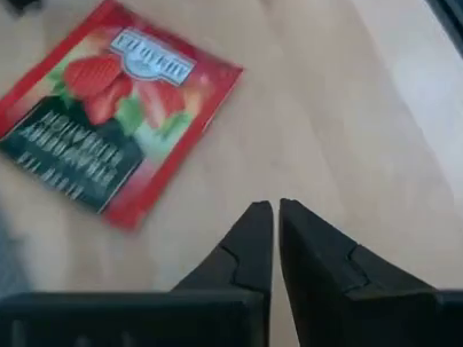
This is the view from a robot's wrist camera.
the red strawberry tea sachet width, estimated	0.067 m.
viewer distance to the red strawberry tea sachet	0.135 m.
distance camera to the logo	0.150 m.
